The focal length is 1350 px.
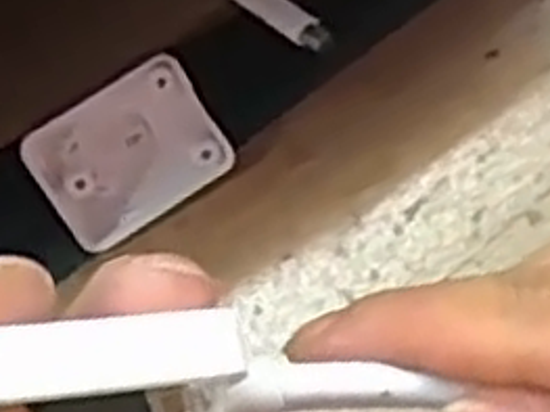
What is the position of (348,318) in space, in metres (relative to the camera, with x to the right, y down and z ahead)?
(0.013, 0.020, 0.245)

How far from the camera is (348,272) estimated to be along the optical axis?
1.194 ft

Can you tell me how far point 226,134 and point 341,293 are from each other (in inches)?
2.13

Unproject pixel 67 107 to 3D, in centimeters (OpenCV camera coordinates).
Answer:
(-5.6, -2.7, 36.6)

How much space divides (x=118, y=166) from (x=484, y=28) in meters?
0.112

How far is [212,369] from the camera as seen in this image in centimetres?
21.2

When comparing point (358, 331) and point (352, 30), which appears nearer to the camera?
point (358, 331)

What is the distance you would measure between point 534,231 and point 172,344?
0.573ft

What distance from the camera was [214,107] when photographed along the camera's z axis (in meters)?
0.371

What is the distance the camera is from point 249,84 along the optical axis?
14.68 inches

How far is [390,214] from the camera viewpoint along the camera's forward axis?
0.368 m

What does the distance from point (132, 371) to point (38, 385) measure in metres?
0.014

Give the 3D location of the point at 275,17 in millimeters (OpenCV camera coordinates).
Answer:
(0, -50, 354)

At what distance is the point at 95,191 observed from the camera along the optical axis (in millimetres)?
368

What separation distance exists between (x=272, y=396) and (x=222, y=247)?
0.465ft

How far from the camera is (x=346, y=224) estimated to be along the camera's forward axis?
0.370 meters

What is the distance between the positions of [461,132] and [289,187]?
5.1 centimetres

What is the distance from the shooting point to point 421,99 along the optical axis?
381mm

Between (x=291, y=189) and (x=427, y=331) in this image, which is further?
(x=291, y=189)

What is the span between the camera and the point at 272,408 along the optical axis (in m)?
0.227
